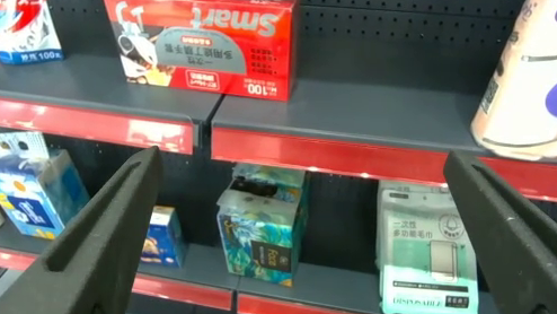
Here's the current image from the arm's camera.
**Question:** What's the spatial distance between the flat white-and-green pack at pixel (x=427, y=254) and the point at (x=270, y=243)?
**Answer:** approx 298 mm

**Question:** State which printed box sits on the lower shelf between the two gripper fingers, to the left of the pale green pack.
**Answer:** the teal patterned box

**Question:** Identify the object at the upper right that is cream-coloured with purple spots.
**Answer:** a rounded container, partly out of view

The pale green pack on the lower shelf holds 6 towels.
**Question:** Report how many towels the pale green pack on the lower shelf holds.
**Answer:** 6 towels

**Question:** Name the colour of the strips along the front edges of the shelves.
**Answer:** red

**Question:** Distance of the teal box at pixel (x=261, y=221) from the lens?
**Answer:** Estimated at 599 mm.

